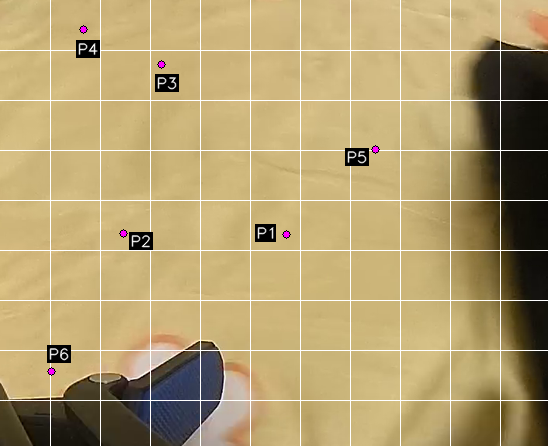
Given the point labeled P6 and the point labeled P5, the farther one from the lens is the point labeled P5.
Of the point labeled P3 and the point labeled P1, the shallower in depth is the point labeled P1.
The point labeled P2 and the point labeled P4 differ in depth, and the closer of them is the point labeled P2.
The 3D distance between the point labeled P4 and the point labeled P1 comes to 20.1 centimeters.
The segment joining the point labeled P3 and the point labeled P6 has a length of 17.2 centimeters.
